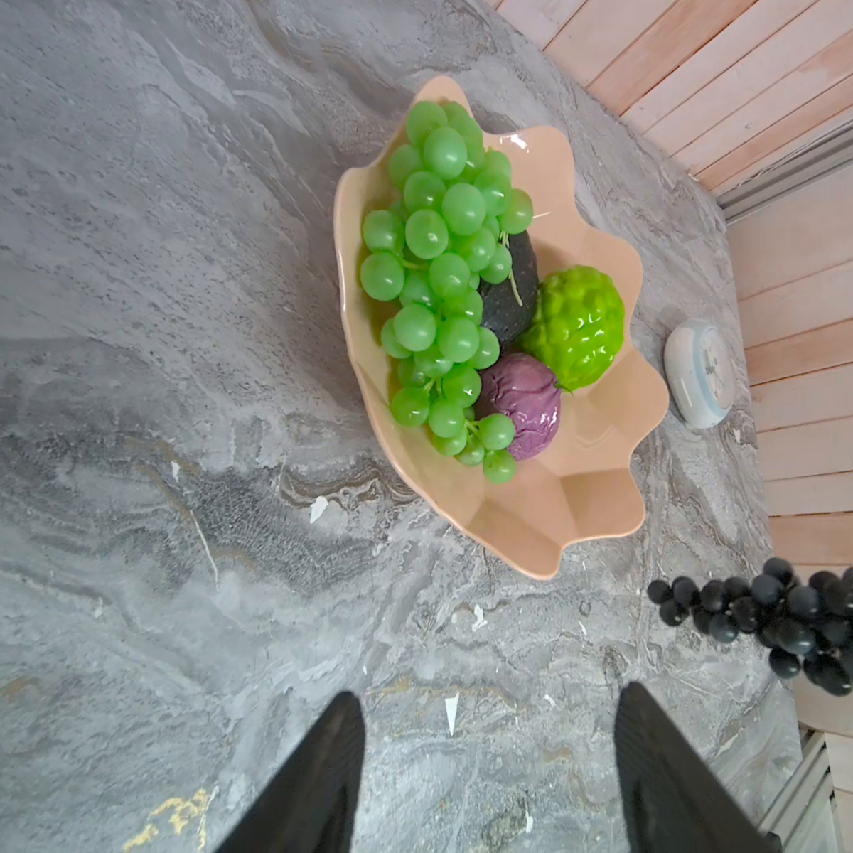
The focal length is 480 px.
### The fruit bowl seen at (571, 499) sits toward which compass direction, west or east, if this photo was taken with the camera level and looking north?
East.

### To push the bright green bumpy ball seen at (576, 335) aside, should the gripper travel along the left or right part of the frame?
Right.

